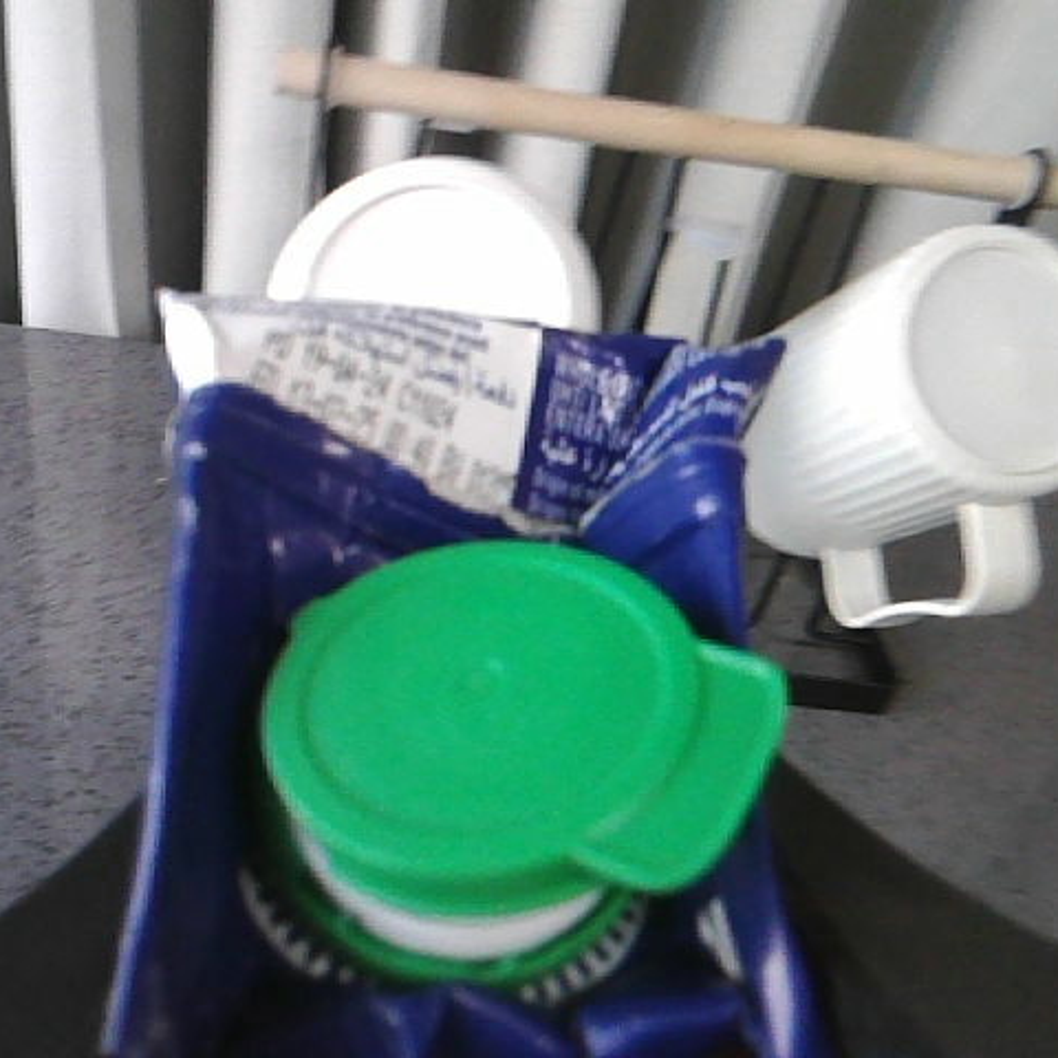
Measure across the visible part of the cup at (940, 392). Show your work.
Real span: about 12.6 cm
Edges: (831, 610), (1022, 230)
Span in the image = sqrt((1022 - 831)^2 + (610 - 230)^2) = 425 px
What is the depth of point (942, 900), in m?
0.074
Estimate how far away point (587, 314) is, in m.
0.274
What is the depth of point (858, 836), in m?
0.082
